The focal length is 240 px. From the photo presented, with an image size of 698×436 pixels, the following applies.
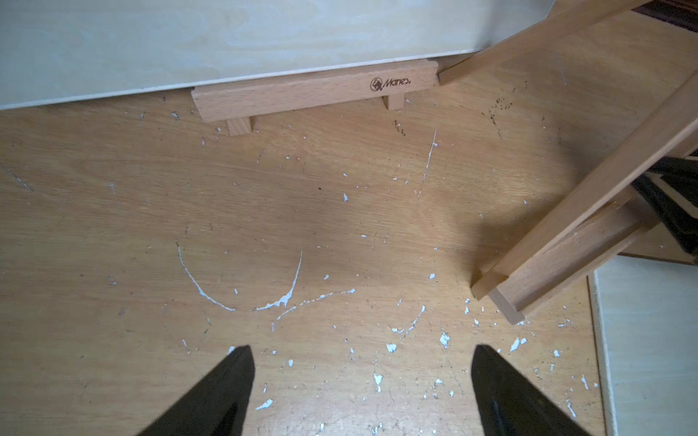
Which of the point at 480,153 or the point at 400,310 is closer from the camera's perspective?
the point at 400,310

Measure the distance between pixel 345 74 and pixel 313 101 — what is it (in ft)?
0.104

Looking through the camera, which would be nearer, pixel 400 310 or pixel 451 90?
pixel 400 310

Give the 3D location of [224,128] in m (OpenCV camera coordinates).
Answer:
(-0.121, -0.078, 0.221)

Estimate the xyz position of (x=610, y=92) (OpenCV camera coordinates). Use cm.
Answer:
(34.8, -16.5, 33.5)

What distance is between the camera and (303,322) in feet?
0.659

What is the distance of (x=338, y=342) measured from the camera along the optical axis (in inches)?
8.00

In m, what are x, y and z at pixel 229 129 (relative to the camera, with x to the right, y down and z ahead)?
(-0.113, -0.076, 0.217)

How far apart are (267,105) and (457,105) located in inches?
8.15

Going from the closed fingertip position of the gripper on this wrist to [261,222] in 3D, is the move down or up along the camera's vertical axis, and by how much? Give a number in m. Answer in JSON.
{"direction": "up", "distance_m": 0.049}

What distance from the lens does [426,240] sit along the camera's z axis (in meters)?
0.237

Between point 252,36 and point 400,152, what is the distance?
0.501ft

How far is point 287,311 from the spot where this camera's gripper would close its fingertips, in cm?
12.1

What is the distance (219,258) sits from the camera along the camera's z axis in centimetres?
19.9

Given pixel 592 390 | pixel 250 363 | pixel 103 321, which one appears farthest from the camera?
pixel 592 390

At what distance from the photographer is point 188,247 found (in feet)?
0.643

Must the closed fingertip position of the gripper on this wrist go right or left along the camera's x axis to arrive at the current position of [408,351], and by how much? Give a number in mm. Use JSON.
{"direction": "right", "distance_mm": 44}

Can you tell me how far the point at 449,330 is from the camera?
0.223 meters

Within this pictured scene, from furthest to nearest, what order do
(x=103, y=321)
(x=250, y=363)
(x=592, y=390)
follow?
(x=592, y=390) → (x=103, y=321) → (x=250, y=363)

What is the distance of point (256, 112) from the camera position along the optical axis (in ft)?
0.612

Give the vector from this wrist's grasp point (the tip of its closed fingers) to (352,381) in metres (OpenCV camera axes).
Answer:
(-0.004, 0.072, 0.104)

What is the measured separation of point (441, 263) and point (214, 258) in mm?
200

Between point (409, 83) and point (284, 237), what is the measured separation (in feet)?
0.542

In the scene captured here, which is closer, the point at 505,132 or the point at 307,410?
the point at 307,410

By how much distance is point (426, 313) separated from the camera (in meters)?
0.222

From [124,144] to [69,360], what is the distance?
6.02 inches

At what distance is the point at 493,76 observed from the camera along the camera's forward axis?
29.8 centimetres
